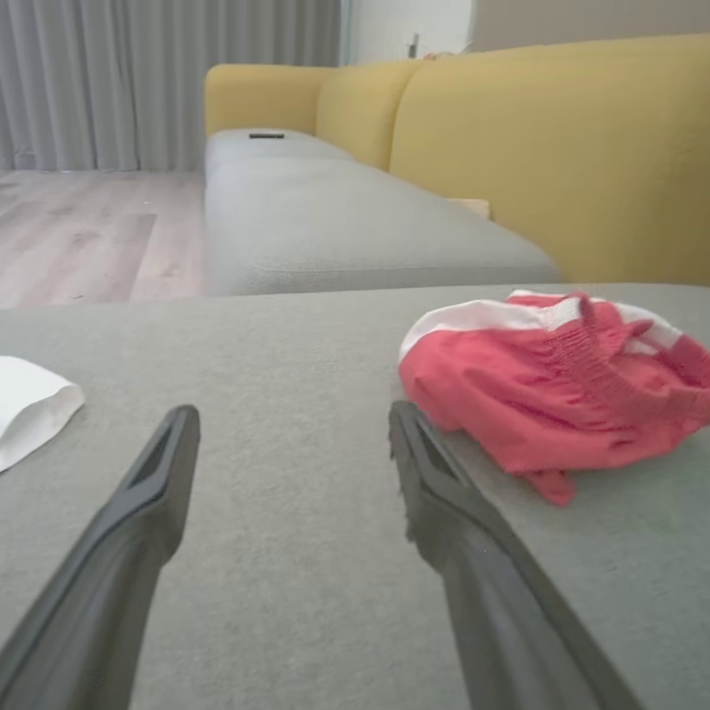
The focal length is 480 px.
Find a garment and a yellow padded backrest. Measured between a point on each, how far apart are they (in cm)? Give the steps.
Garment: at (569, 378), depth ≈ 25.4 cm
Yellow padded backrest: at (634, 146), depth ≈ 70.3 cm
Offset in the image plane ≈ 50.5 cm
Depth offset = 70.3 − 25.4 = 44.9 cm
Straight-line distance = √(offset in the image plane² + depth offset²) = √(50.5² + 44.9²) = 67.6 cm
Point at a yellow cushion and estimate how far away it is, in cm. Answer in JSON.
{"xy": [358, 100], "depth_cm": 195.9}
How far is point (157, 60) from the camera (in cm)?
324.3
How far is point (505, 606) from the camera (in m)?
0.061
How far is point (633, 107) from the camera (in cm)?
70.5
